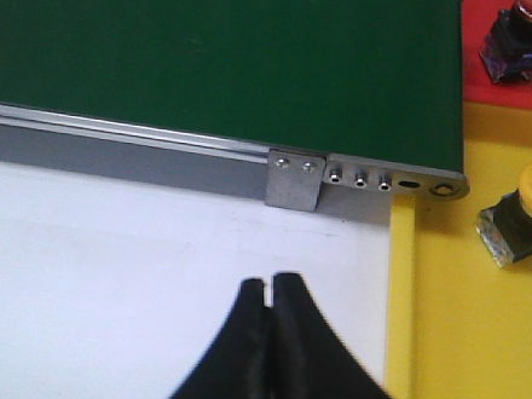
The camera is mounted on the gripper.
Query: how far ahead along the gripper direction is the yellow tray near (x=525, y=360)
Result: 0.189 m
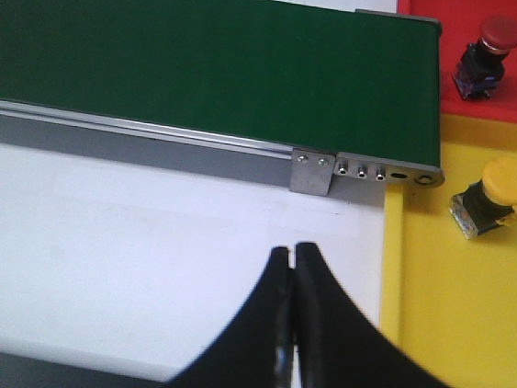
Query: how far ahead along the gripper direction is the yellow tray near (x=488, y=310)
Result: 0.189 m
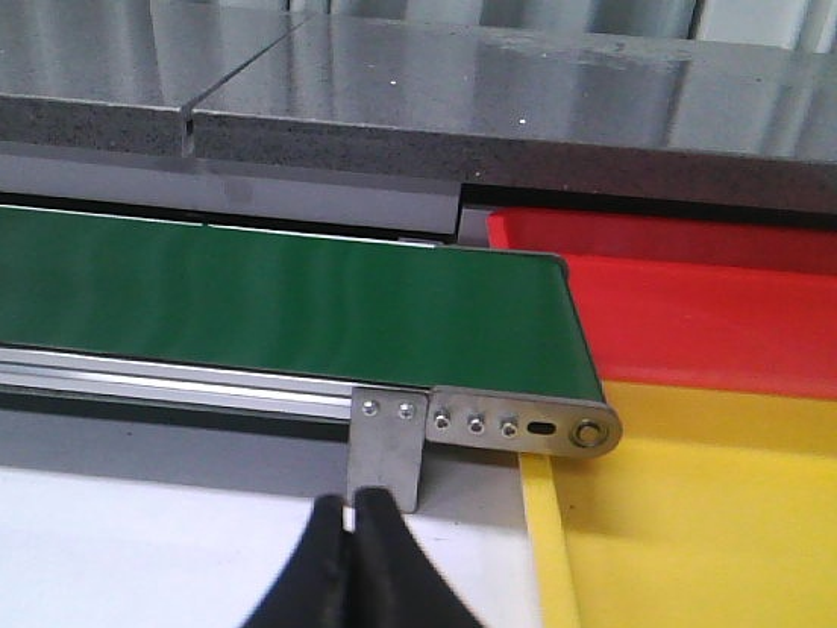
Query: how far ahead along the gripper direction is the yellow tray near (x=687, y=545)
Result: 0.190 m
